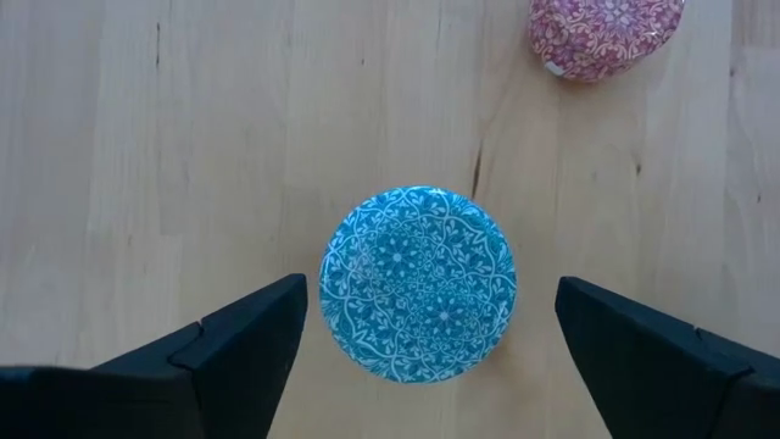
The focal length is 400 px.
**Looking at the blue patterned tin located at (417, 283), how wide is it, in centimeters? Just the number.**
6.0

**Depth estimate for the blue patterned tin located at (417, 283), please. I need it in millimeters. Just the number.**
119

